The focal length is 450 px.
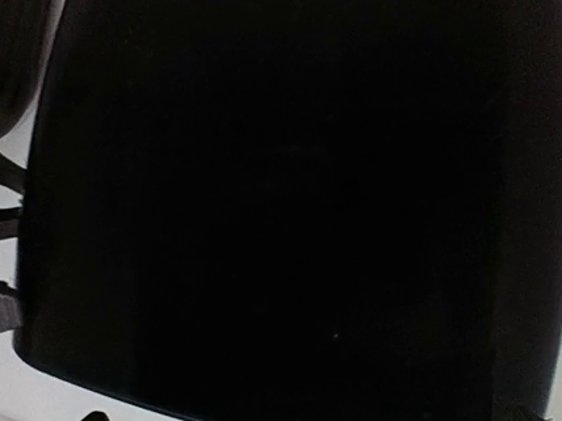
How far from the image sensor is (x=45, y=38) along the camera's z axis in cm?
36.2

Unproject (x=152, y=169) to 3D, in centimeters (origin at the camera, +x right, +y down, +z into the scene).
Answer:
(-3.9, -1.2, 13.4)

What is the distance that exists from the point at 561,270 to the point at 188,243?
0.106 metres

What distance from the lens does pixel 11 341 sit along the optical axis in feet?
1.172

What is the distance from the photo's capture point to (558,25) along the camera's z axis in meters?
0.110

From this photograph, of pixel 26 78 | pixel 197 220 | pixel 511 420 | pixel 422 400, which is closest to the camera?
pixel 511 420

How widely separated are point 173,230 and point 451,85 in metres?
0.090

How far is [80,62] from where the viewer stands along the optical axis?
0.140 m

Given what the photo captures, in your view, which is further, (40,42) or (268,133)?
(40,42)

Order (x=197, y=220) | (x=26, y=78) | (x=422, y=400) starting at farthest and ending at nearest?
(x=26, y=78)
(x=197, y=220)
(x=422, y=400)

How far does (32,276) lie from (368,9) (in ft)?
0.457

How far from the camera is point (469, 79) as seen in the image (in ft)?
0.382

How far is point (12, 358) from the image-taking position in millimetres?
355

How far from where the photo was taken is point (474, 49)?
0.117m

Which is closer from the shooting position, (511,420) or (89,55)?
(511,420)

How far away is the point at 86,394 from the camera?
0.334 meters

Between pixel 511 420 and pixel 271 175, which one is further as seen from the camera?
pixel 271 175

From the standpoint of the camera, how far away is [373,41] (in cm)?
12.4

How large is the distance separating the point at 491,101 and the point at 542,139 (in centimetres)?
1.8

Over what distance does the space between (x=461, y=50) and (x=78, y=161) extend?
124mm

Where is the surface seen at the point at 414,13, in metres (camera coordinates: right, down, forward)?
(0.039, -0.059, 0.122)

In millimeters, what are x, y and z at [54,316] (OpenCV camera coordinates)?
(-75, 35, 134)

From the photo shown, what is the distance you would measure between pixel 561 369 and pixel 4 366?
467mm
